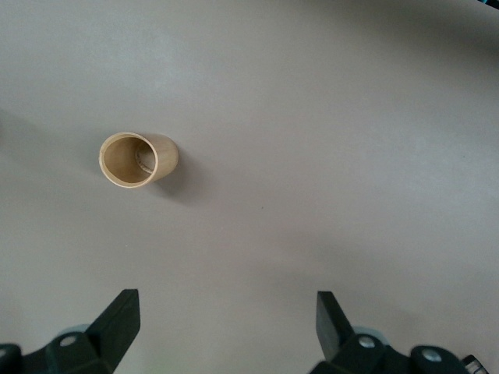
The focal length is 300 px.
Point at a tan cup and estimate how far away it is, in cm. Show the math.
Location: (134, 160)
Opposite edges: (99, 160), (177, 160)
Span in pixels = 177 - 99 = 78 px
Real span ~ 13.1 cm
Depth = focal length * real span / span in pixels = 300 * 13.1 / 78 = 50.4 cm
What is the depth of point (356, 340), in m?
0.106
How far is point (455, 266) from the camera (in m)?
0.593
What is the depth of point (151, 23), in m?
0.516
